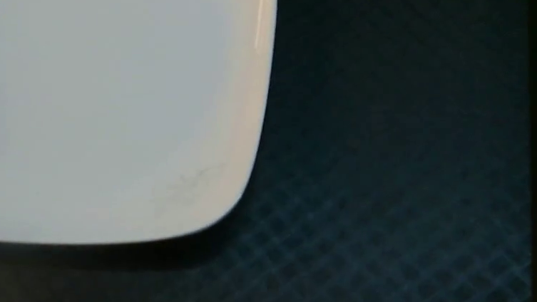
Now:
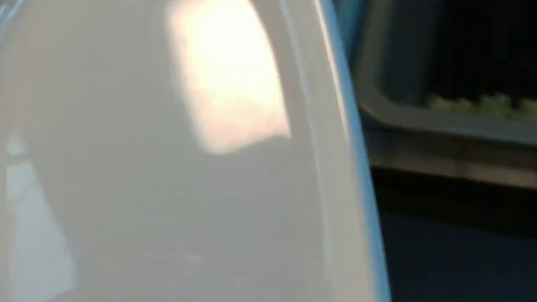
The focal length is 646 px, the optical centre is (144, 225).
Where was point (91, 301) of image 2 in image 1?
out of view
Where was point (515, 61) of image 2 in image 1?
out of view
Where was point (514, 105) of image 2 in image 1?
out of view
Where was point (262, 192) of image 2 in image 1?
out of view
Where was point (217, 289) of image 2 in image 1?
out of view
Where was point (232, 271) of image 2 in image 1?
out of view
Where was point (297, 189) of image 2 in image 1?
out of view
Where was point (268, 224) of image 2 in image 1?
out of view
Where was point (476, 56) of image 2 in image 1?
out of view
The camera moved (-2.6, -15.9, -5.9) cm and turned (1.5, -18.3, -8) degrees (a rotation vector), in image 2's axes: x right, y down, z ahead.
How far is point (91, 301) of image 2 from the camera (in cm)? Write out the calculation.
Same point in image 1: out of view, so can't triangulate
Estimated depth: about 17.6 cm
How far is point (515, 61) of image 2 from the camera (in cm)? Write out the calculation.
Same point in image 1: out of view, so can't triangulate
Estimated depth: about 45.5 cm
